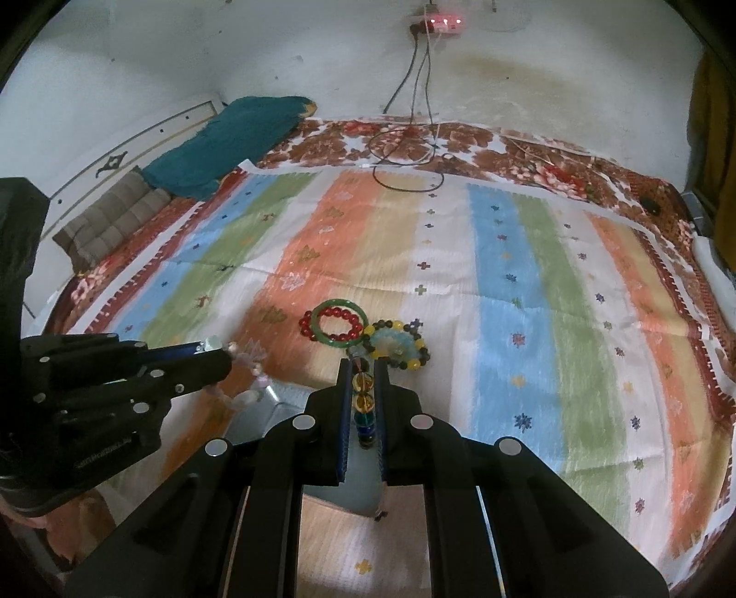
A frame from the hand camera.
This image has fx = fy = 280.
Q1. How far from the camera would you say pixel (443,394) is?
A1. Depth: 28.7 centimetres.

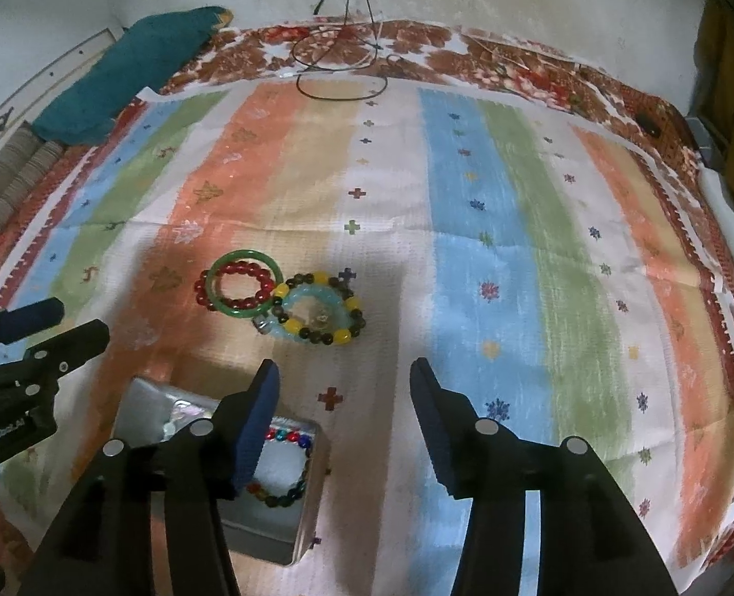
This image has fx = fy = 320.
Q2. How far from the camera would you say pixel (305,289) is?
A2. Depth: 28.4 centimetres.

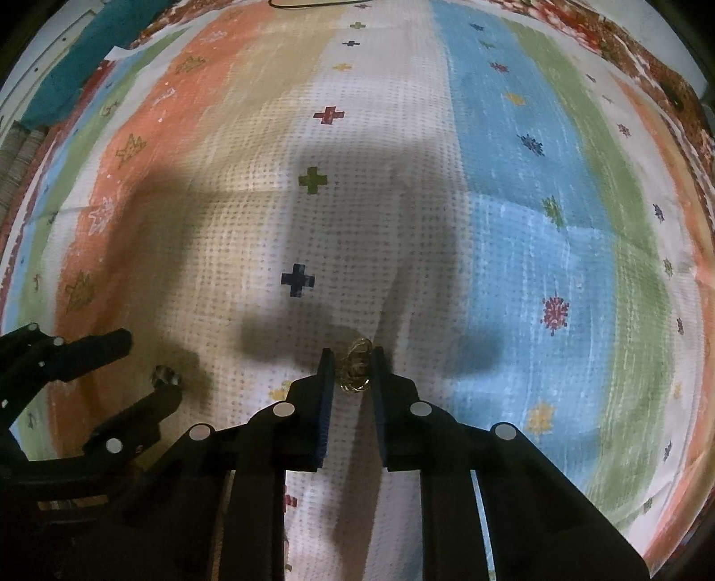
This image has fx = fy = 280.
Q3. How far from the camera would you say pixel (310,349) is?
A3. Depth: 12.3 centimetres.

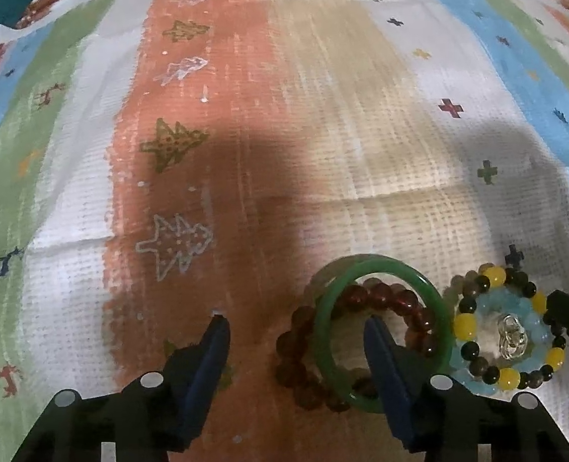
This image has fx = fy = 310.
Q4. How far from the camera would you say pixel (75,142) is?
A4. Depth: 18.0 centimetres.

